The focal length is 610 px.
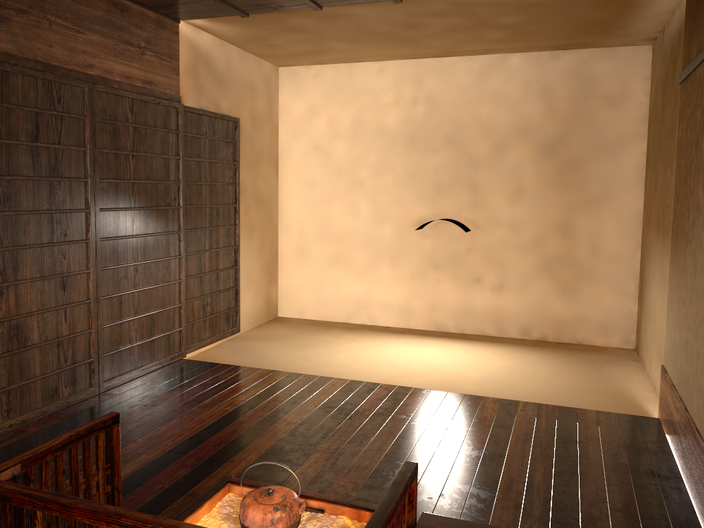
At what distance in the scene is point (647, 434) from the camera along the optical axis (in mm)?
3447

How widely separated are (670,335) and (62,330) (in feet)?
11.8

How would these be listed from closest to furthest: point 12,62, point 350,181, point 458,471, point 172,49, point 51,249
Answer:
point 458,471, point 12,62, point 51,249, point 172,49, point 350,181

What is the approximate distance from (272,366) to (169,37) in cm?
262

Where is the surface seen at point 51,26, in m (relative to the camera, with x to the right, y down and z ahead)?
(-1.72, -1.26, 3.50)

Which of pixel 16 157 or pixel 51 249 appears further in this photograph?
pixel 51 249

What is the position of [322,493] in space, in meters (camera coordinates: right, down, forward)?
(-0.13, 1.10, 2.73)

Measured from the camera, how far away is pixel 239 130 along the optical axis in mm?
5596

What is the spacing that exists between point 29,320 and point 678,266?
366 cm

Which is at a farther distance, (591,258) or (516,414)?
(591,258)

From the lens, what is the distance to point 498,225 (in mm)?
5736

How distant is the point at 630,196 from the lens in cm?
533

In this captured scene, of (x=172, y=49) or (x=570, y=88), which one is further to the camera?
(x=570, y=88)

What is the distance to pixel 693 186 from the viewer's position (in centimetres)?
308

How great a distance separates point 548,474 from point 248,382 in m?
2.14

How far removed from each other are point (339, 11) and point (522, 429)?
123 inches

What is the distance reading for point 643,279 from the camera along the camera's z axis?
16.7 feet

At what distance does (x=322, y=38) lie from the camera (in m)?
5.21

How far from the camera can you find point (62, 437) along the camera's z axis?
6.81 feet

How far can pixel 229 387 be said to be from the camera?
416 cm

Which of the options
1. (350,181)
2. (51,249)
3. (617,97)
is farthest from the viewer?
(350,181)

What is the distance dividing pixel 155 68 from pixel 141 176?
2.58 feet

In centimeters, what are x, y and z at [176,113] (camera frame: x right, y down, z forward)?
(-134, -102, 466)
